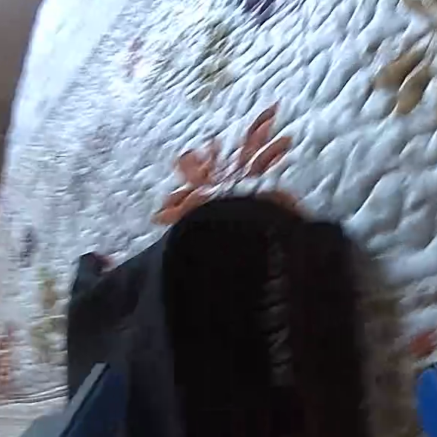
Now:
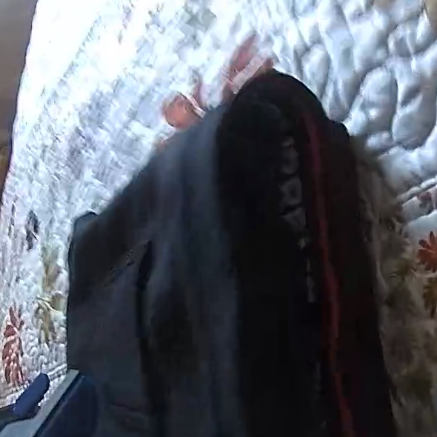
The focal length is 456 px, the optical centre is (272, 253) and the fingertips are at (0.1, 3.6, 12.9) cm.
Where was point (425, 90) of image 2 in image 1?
[431, 202]
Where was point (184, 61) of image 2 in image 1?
[199, 117]
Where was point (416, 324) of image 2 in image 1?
[404, 400]
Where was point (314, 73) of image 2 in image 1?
[330, 164]
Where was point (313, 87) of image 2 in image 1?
[328, 178]
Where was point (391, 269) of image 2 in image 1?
[385, 353]
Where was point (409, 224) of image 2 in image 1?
[405, 316]
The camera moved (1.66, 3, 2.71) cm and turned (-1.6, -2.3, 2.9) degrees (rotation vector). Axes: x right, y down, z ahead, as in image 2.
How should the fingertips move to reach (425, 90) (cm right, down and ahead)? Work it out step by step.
Match in image 1: (431, 202)
Lens distortion: too large to triangulate
Depth ~ 15.2 cm
Right of the camera ~ 5.6 cm
Down from the camera ~ -5.9 cm
Offset = (right, down, depth) - fingertips = (5.6, -5.9, 15.2) - (0.1, 3.6, 12.9) = (5.5, -9.5, 2.3) cm
If I closed now, would that point be between the fingertips? no
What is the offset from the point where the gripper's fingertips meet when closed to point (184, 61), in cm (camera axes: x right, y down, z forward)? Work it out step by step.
Match in image 1: (199, 117)
Lens distortion: too large to triangulate
Depth ~ 31.7 cm
Right of the camera ~ -6.6 cm
Down from the camera ~ -14.5 cm
Offset = (right, down, depth) - fingertips = (-6.6, -14.5, 31.7) - (0.1, 3.6, 12.9) = (-6.7, -18.1, 18.8) cm
If I closed now, would that point be between the fingertips? no
